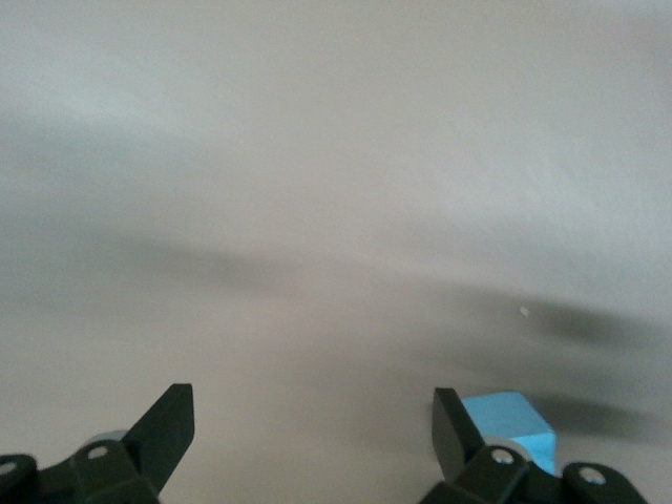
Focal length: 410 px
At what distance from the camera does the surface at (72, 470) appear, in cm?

9.8 cm

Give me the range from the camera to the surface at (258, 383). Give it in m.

0.342 m

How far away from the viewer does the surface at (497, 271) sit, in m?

0.328 m

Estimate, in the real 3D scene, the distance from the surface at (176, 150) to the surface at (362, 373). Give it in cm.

23.1 cm

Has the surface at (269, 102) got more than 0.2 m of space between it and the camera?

Yep

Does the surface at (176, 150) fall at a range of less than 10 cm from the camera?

Nope

